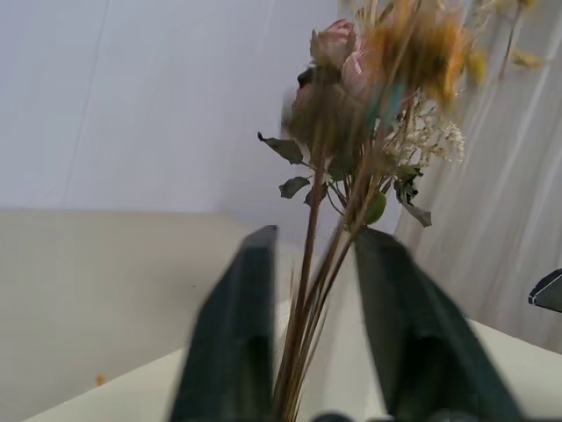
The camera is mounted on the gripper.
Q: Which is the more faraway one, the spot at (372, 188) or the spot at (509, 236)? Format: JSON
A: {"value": "spot at (509, 236)"}
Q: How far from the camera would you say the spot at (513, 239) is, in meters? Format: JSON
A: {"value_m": 1.114}
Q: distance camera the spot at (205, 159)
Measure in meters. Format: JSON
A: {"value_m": 0.827}
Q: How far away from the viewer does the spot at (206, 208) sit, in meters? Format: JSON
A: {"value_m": 0.889}
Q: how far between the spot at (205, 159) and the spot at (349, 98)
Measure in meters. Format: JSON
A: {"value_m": 0.759}
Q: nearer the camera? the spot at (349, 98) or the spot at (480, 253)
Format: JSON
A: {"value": "spot at (349, 98)"}
